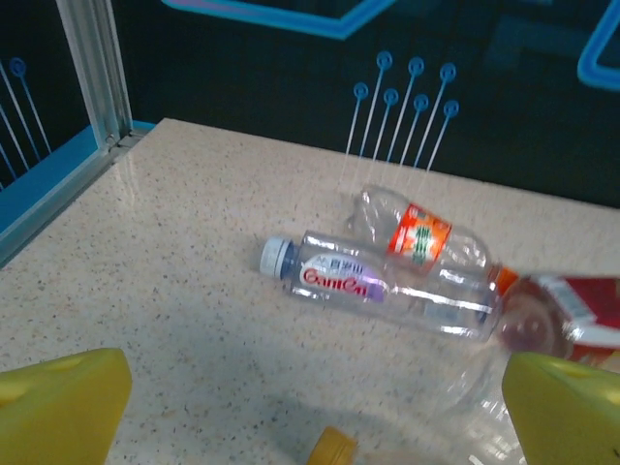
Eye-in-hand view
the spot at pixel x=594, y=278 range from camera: 0.28 m
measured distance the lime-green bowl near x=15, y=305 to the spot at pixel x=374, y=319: no lime-green bowl in this image
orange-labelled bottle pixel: x=417, y=237
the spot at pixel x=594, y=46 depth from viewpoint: 0.39 m
